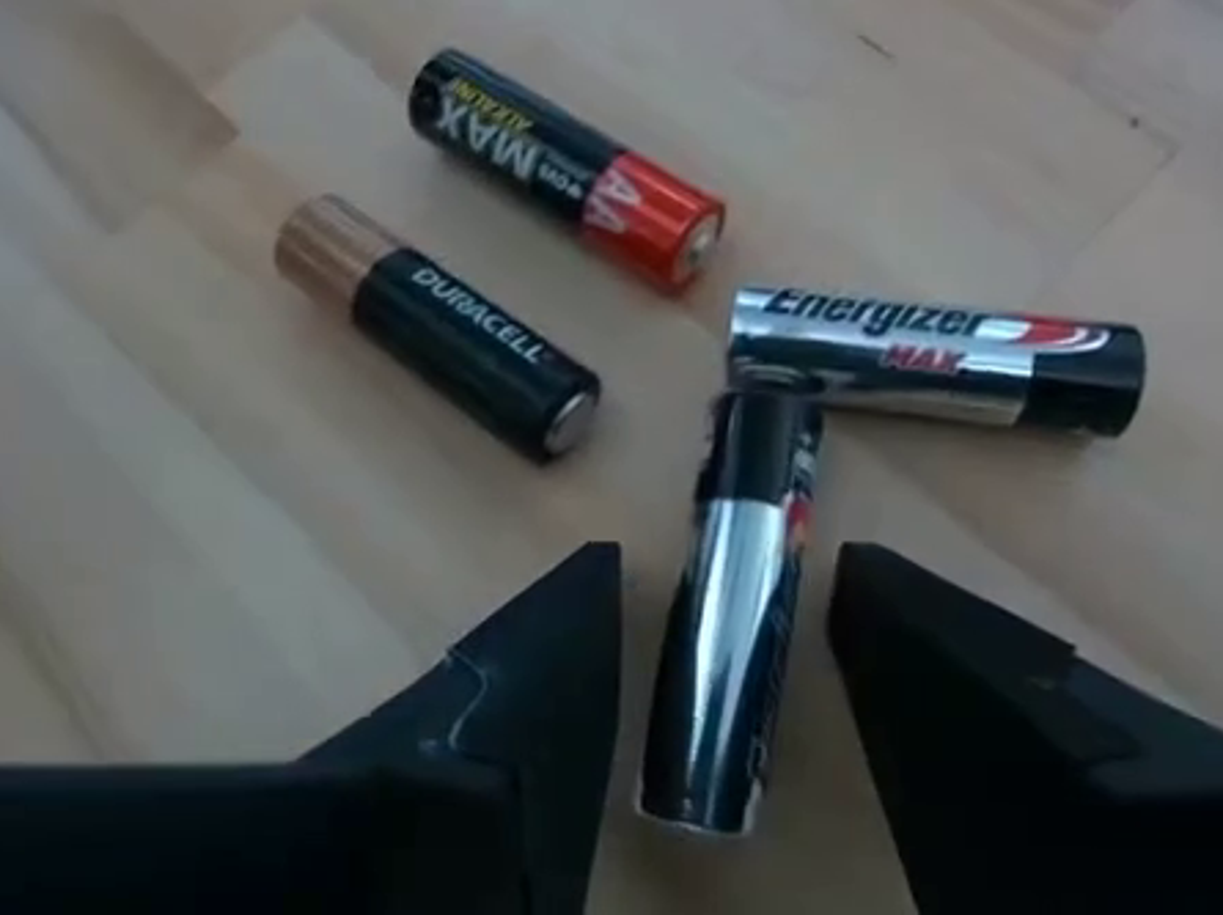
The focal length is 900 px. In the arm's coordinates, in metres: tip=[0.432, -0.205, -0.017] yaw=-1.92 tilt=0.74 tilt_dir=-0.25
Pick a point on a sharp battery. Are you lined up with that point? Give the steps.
Sharp battery: at (729, 625)
Spot straight below the gripper: (728, 577)
Gap right in the picture: about 0.000 m
Gap up in the picture: about -0.008 m
Picture right, in the arm's axes = (cos(yaw), sin(yaw)) = (cos(-1.92), sin(-1.92)) = (-0.342, -0.940)
Picture up, in the arm's axes = (-sin(yaw), cos(yaw)) = (0.940, -0.342)
Move = gap right * picture right + gap up * picture up = 0.000 * (-0.342, -0.940) + (-0.008) * (0.940, -0.342) = (-0.008, 0.003) m
Goal = tip + move = (0.432, -0.205) + (-0.008, 0.003) = (0.424, -0.202) m
Distance to move = sqrt((-0.008)^2 + 0.003^2) = 0.009 m
Lined up (within 0.02 m)? 0.009 < 0.02, so yes
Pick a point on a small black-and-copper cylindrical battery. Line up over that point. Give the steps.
Small black-and-copper cylindrical battery: at (474, 350)
Spot straight below the gripper: (728, 577)
Gap right in the picture: about -0.029 m
Gap up in the picture: about 0.024 m
Picture right, in the arm's axes = (cos(yaw), sin(yaw)) = (cos(-1.92), sin(-1.92)) = (-0.342, -0.940)
Picture up, in the arm's axes = (-sin(yaw), cos(yaw)) = (0.940, -0.342)
Move = gap right * picture right + gap up * picture up = -0.029 * (-0.342, -0.940) + 0.024 * (0.940, -0.342) = (0.032, 0.019) m
Goal = tip + move = (0.432, -0.205) + (0.032, 0.019) = (0.464, -0.186) m
Distance to move = sqrt(0.032^2 + 0.019^2) = 0.037 m
Lined up to begin with (within 0.02 m)? 0.037 >= 0.02, so no
